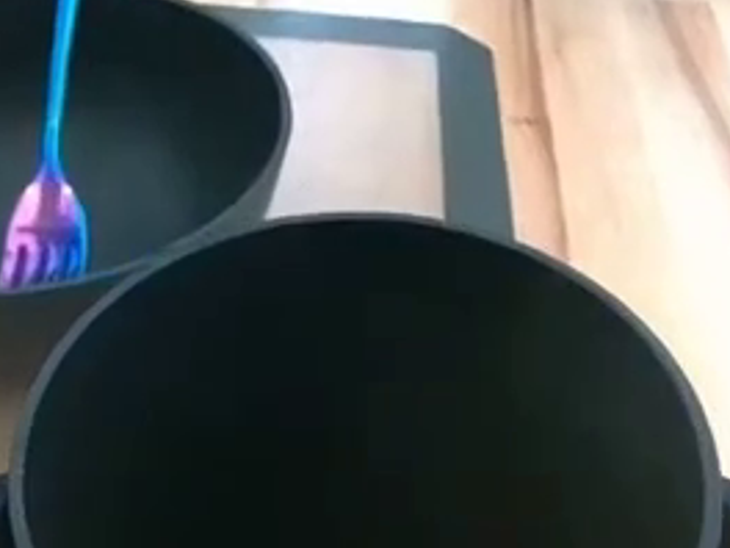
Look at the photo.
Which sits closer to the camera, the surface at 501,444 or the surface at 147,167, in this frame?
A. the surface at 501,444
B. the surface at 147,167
A.
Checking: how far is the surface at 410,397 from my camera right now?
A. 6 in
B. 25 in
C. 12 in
A.
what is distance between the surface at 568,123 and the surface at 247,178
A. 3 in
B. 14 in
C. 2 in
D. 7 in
D.
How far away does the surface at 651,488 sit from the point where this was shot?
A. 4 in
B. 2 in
A.
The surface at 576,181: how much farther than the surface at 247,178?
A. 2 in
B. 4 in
B.
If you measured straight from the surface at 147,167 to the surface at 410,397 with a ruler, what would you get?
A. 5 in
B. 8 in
B.
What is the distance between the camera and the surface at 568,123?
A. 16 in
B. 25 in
A.
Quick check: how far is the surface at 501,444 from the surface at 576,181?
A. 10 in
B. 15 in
A.
